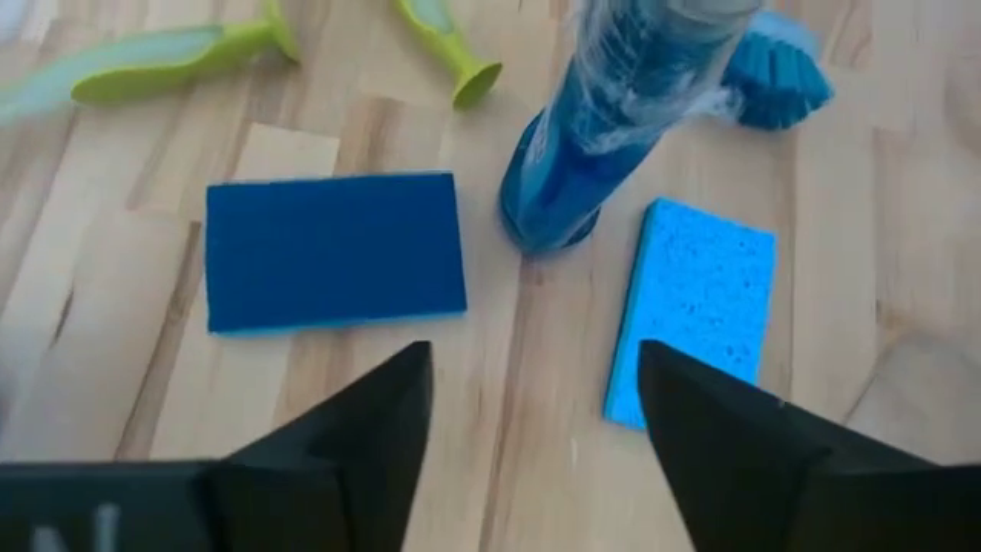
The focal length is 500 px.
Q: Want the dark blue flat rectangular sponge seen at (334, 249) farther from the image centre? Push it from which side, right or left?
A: right
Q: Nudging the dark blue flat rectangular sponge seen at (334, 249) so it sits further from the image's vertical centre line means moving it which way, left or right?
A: left
